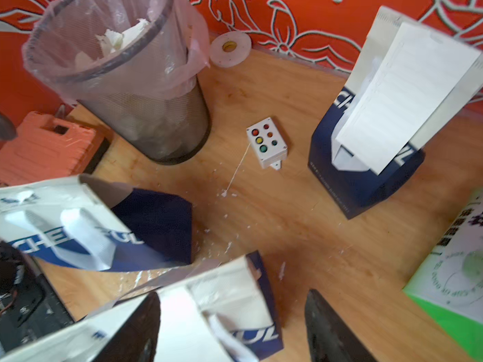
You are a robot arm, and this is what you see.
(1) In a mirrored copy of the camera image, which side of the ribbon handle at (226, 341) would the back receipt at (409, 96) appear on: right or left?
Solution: left
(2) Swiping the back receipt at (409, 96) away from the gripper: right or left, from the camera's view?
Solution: right
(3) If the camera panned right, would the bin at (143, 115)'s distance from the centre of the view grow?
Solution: yes
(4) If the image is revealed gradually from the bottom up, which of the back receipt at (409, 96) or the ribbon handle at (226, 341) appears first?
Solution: the ribbon handle
